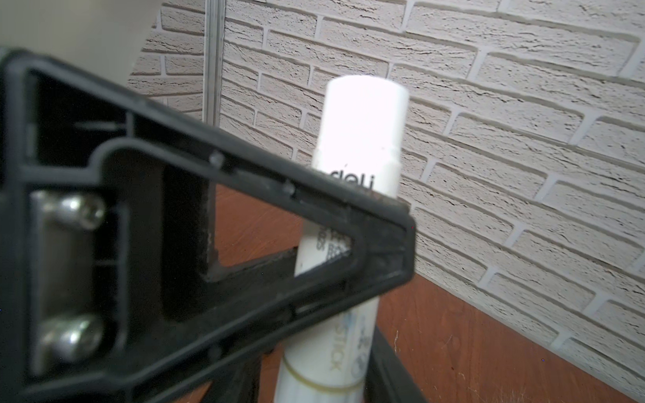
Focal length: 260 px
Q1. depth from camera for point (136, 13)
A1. 7.8 centimeters

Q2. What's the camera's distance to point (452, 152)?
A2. 49.6 centimeters

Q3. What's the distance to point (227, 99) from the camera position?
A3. 73.2 centimeters

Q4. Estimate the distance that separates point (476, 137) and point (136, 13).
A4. 51.3 centimeters

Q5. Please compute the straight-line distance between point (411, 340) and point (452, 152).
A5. 31.3 centimeters

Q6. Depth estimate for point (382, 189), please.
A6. 6.6 centimeters

